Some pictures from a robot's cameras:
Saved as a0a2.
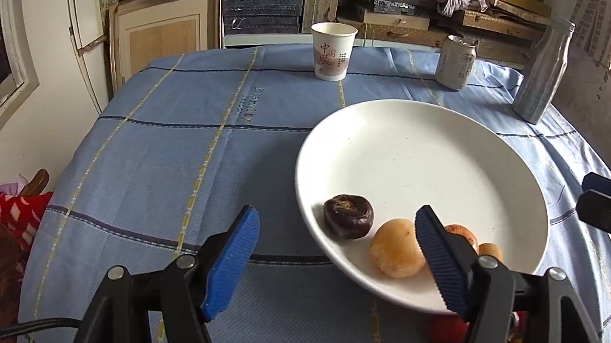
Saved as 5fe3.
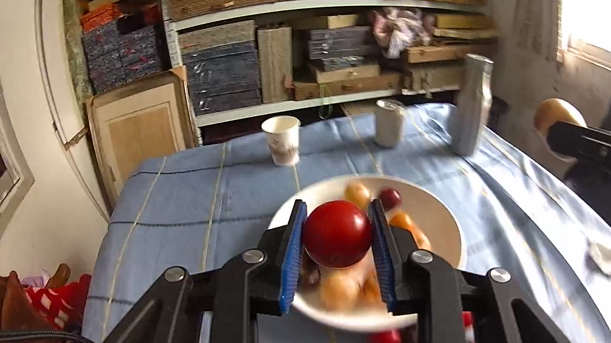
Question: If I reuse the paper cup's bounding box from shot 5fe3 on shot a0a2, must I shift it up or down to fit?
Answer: Up.

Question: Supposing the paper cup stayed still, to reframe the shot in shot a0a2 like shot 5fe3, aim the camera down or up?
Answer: Up.

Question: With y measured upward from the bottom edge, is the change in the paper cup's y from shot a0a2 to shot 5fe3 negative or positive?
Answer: Negative.

